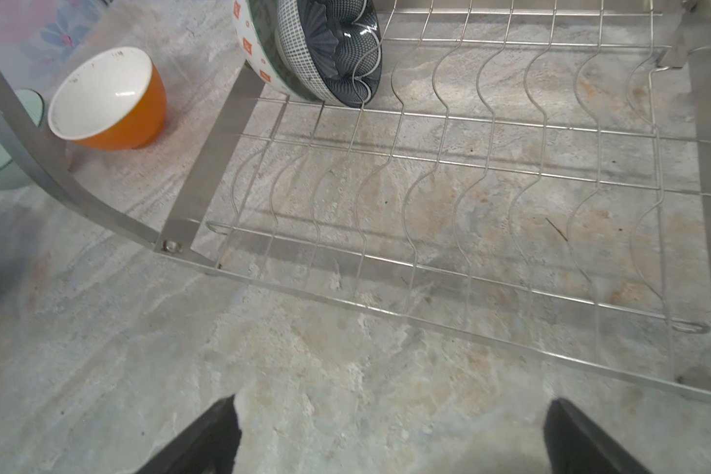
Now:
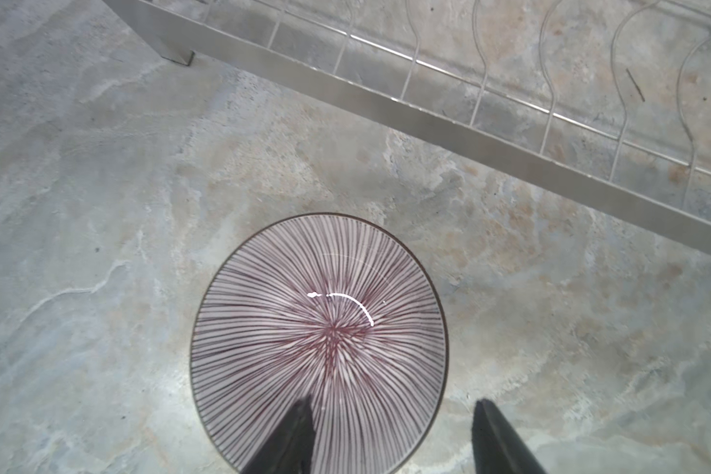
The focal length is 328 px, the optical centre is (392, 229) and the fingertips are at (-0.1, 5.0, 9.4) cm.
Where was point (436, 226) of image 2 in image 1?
[405, 377]
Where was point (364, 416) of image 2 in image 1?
out of view
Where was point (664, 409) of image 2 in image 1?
out of view
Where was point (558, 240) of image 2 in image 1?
[516, 377]
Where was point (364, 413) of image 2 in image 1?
out of view
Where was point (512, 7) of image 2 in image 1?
[445, 189]
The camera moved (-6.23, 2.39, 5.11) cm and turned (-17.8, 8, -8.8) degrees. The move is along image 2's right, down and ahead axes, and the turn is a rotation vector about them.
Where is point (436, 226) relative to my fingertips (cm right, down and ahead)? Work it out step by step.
In image 1: (405, 377)
Lens distortion: small
Without the rotation = (405, 377) rotated by (17.8, -8, 8.8) degrees = (346, 264)
Disparity in x = 346 - 436 = -90 px
Pixels from centre = 346 - 392 = -46 px
Depth = (focal length * move right - pixels from centre * move ahead) / disparity = (328 * (-6.23) - (-46) * 5.11) / (-90) = (-2043.44 - (-235.06)) / (-90) = -1808.38 / (-90) = 20.1 cm
Right of the camera = (x - centre x) * depth / focal length = (436 - 392) * 20.1 / 328 = 2.7 cm
Down from the camera = (y - centre y) * depth / focal length = (226 - 229) * 20.1 / 328 = -0.2 cm
Offset = (right, down, depth) - fingertips = (2.7, -0.2, 20.1) - (-0.1, 5.0, 9.4) = (2.8, -5.2, 10.7) cm
Between the fingers? no
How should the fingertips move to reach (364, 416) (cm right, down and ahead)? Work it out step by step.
In image 1: out of view, so can't triangulate
Depth by eye: about 14.6 cm
Right of the camera: about -1.2 cm
Down from the camera: about 7.8 cm
Offset = (right, down, depth) - fingertips = (-1.2, 7.8, 14.6) - (-0.1, 5.0, 9.4) = (-1.1, 2.8, 5.2) cm
Between the fingers? no
